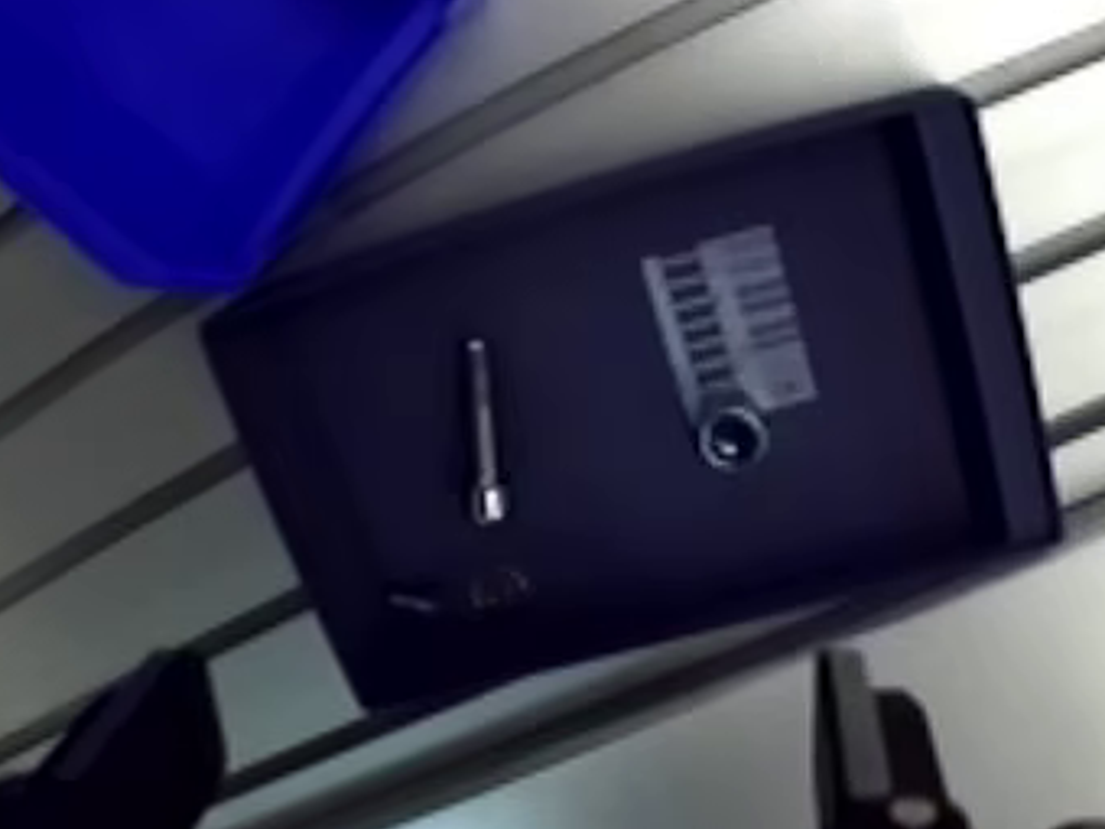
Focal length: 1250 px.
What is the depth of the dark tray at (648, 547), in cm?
33.9
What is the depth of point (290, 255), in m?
0.33
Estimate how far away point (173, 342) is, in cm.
34.1
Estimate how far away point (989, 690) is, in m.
0.38
